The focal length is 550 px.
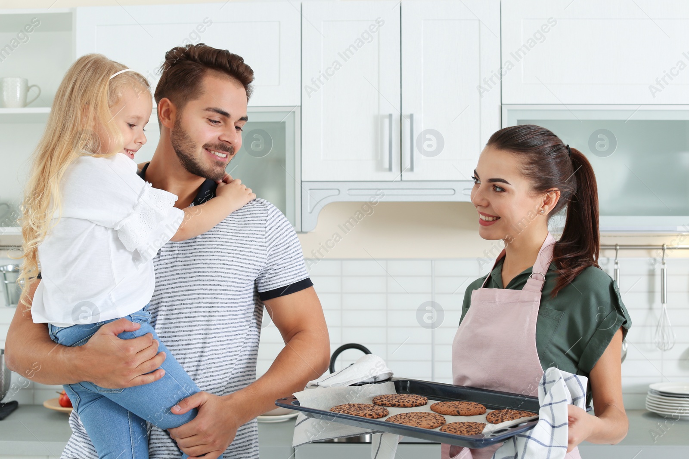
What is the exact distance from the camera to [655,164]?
81.5 inches

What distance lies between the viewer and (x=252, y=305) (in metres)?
1.15

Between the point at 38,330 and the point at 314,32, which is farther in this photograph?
the point at 314,32

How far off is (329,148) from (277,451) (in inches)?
41.9

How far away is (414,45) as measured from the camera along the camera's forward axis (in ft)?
6.61

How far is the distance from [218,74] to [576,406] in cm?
98

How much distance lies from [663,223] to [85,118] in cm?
195

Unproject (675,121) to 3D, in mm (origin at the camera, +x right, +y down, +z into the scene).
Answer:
(1233, -404, 2037)

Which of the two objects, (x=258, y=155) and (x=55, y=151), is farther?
(x=258, y=155)

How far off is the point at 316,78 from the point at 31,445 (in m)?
1.61

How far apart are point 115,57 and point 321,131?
32.3 inches

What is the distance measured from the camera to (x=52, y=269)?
3.12 ft

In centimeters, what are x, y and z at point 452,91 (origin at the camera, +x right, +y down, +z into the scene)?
(40, -51, 201)

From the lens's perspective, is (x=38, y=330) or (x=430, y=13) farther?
(x=430, y=13)

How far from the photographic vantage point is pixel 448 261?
234 cm

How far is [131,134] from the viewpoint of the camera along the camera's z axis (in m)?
1.10

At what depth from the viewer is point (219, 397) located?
100 centimetres

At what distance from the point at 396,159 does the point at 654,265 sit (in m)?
1.22

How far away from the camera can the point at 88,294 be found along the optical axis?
3.07 feet

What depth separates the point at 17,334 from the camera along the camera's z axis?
3.45ft

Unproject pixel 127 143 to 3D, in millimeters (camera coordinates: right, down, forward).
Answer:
(-430, -171, 1084)
